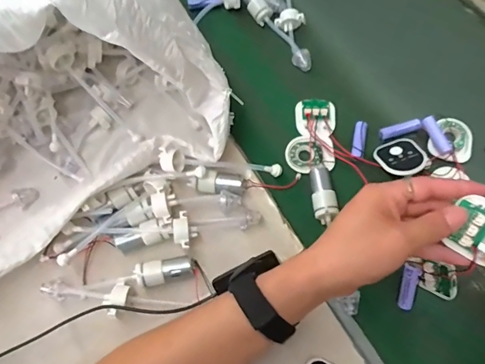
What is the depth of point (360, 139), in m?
0.460
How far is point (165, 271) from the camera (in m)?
0.395
